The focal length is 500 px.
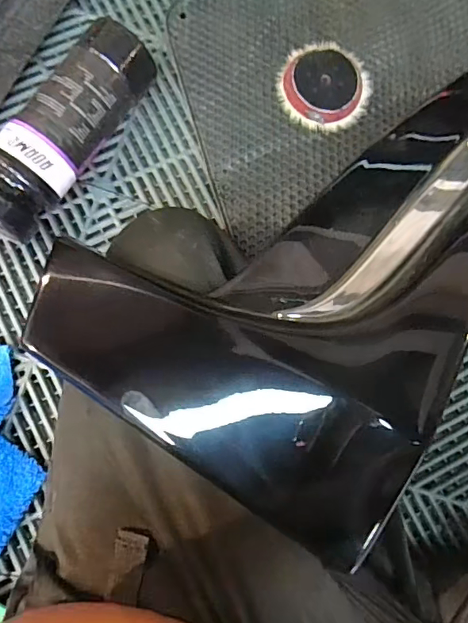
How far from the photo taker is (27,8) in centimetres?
55.8

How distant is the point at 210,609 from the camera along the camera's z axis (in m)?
0.35

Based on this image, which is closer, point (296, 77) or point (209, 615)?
point (209, 615)

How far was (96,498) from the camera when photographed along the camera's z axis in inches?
14.59

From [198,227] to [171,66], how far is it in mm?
266

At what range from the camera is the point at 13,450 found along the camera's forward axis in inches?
19.25

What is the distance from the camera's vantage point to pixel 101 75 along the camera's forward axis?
487 millimetres

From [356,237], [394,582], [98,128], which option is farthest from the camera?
[98,128]

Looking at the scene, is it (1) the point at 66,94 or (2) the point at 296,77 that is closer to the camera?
(1) the point at 66,94

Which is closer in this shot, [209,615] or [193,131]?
[209,615]

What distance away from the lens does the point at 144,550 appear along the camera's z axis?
0.36 meters

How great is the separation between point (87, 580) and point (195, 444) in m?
0.13

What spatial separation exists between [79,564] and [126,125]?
17.33 inches

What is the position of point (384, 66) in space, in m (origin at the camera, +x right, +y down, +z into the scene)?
(0.176, -0.288, 0.584)

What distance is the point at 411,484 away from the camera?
0.53 m

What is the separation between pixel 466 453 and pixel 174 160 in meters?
0.45

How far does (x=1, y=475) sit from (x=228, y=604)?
0.856 feet

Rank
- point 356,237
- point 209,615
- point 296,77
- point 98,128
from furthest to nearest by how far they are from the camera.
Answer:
1. point 296,77
2. point 98,128
3. point 356,237
4. point 209,615

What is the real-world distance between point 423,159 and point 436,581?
41.5 centimetres

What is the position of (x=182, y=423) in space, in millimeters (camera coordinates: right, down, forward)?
(-35, 78, 345)

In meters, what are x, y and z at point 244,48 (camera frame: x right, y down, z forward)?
(0.012, -0.303, 0.573)

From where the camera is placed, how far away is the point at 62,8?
0.56m

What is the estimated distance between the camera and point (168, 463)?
1.203 feet
